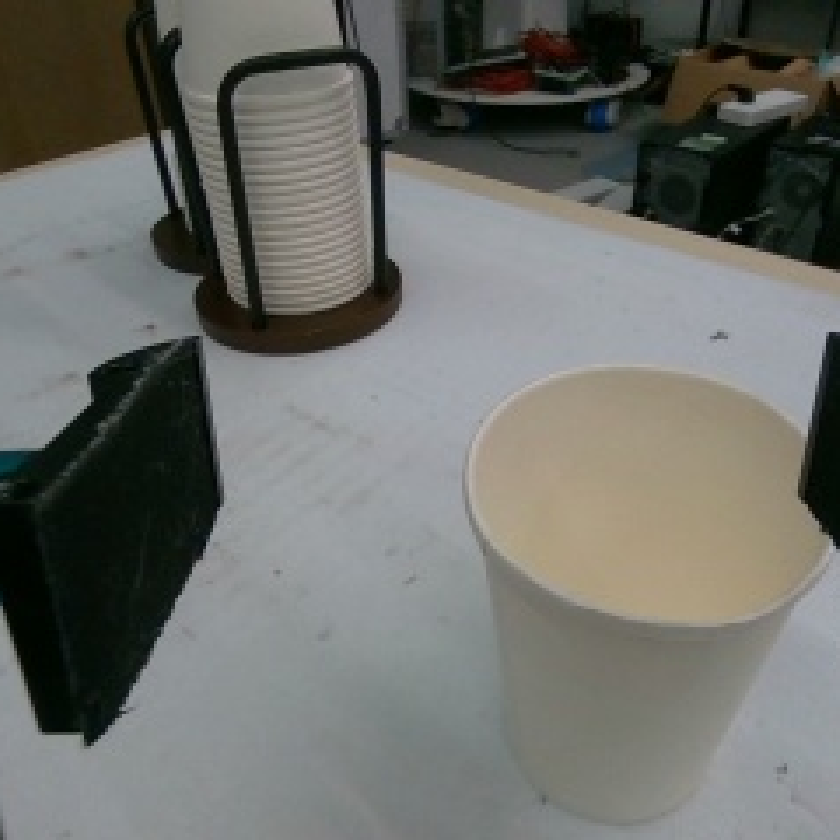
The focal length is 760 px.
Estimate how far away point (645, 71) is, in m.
3.136
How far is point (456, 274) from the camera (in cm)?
42.5
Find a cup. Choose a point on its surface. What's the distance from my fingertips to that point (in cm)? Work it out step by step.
Where the fingertips would meet: pixel (511, 463), depth ≈ 11.2 cm
Cup: pixel (649, 533), depth ≈ 18.3 cm
Forward = object depth - fingertip depth = 18.3 - 11.2 = 7.1 cm
Right of the fingertips ≈ 3.9 cm
Down from the fingertips ≈ 2.1 cm
Total distance = √(forward² + right² + down²) = √(7.1² + 3.9² + 2.1²) = 8.4 cm
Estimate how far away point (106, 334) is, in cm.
38.4
